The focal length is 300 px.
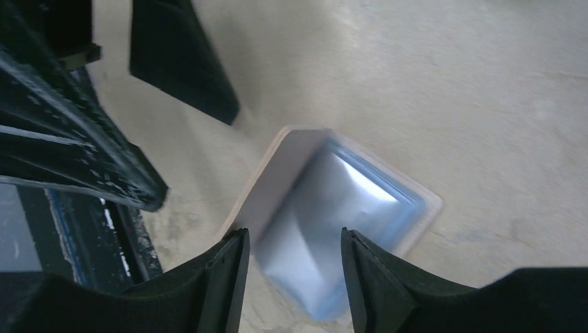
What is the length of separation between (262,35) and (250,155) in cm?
8.6

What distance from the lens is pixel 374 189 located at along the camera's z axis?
0.189 metres

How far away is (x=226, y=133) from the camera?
0.227 m

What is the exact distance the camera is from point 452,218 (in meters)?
0.175

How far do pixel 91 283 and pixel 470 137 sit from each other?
0.342 meters

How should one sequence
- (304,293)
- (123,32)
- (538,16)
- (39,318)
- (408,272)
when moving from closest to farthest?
(39,318) < (408,272) < (538,16) < (304,293) < (123,32)

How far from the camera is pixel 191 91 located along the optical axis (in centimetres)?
18.9

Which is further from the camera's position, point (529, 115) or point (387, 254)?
point (529, 115)

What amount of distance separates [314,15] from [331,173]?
105mm

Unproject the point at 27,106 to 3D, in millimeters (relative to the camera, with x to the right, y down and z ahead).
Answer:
(-92, -21, 100)

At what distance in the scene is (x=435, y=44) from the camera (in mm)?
173

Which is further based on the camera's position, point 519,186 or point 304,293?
point 304,293

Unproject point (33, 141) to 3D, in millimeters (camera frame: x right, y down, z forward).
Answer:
(-98, -11, 110)

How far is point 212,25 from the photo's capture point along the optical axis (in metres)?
0.227

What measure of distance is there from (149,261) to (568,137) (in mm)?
310

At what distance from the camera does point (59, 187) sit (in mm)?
116

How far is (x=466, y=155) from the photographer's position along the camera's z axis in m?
0.170

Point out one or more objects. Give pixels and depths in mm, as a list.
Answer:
- light-blue panel (333, 209): 198 mm
